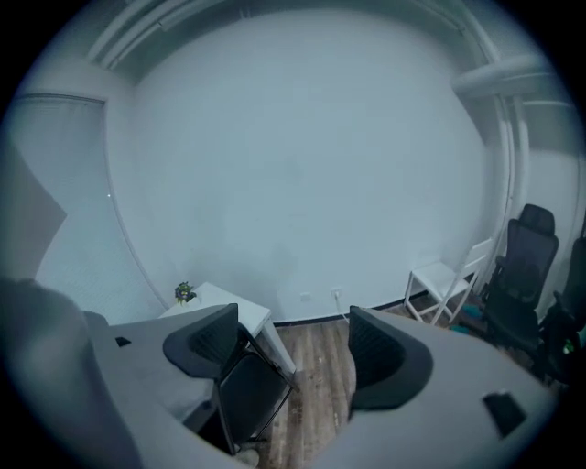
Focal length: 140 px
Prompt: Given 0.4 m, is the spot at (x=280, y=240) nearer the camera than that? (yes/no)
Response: No

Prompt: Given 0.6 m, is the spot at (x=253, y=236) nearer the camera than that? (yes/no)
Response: No

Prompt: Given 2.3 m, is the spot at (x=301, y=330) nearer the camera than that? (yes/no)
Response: Yes

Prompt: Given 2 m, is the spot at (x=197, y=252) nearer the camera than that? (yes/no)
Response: Yes

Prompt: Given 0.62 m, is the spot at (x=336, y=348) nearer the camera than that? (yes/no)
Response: No

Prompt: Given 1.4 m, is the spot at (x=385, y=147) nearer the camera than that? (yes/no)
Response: Yes

